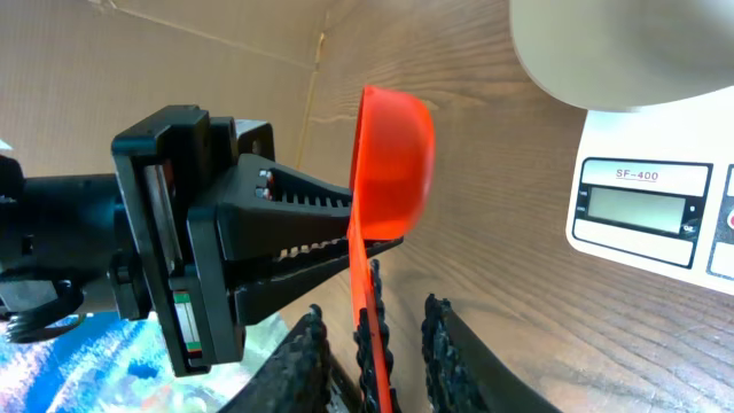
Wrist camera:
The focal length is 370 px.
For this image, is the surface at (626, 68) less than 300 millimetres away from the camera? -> yep
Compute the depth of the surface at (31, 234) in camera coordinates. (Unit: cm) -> approx. 12.6 centimetres
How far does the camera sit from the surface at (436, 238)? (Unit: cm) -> approx. 40.0 centimetres
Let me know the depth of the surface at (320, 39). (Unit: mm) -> approx. 858 millimetres
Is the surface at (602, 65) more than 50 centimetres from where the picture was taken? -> nope
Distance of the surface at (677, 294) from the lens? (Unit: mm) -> approx. 206 millimetres
